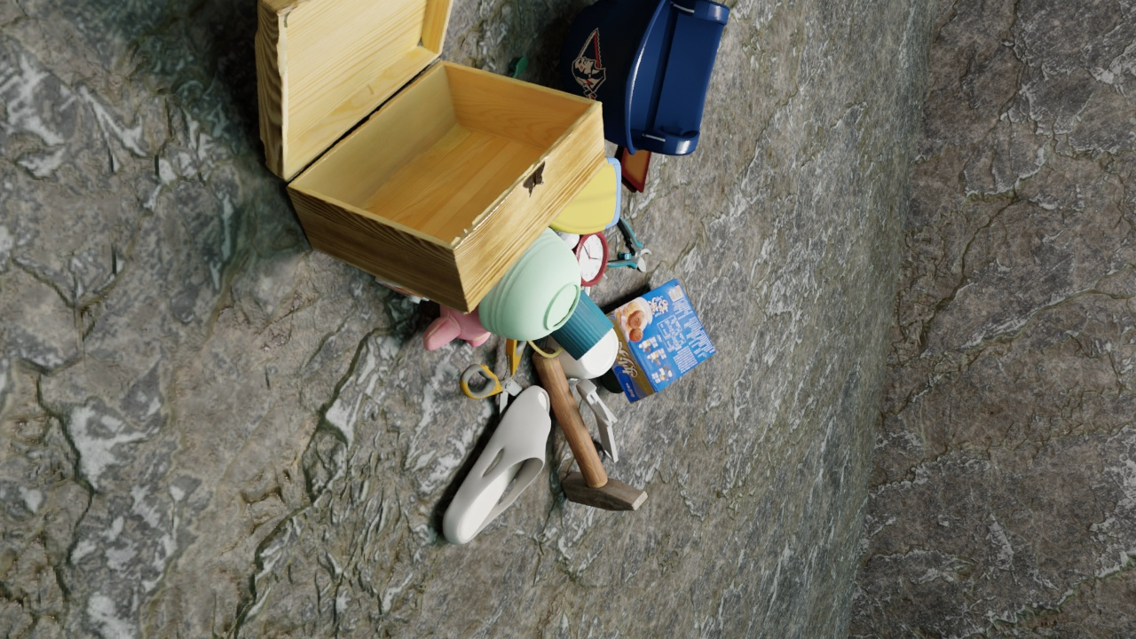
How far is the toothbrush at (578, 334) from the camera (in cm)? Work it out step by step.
Edge pixels: (582, 287), (582, 380)
Actual size across the view: about 15.1 cm
Apparent size = 380 - 287 = 93 px
Focal length: about 810 px
Depth = focal length * actual size / apparent size = 810 * 15.1 / 93 = 131.5 cm
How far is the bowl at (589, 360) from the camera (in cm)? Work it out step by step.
Edge pixels: (562, 368), (619, 343)
Actual size across the view: about 9.9 cm
Apparent size = sqrt((619 - 562)^2 + (368 - 343)^2) = 62 px
Depth = focal length * actual size / apparent size = 810 * 9.9 / 62 = 129.3 cm
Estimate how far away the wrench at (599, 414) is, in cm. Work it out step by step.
Edge pixels: (582, 379), (618, 461)
Actual size across the view: about 14.9 cm
Apparent size = sqrt((618 - 582)^2 + (461 - 379)^2) = 90 px
Depth = focal length * actual size / apparent size = 810 * 14.9 / 90 = 134.1 cm
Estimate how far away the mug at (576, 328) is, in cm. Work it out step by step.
Edge pixels: (559, 345), (598, 307)
Actual size across the view: about 8.0 cm
Apparent size = sqrt((598 - 559)^2 + (345 - 307)^2) = 54 px
Depth = focal length * actual size / apparent size = 810 * 8.0 / 54 = 120.0 cm
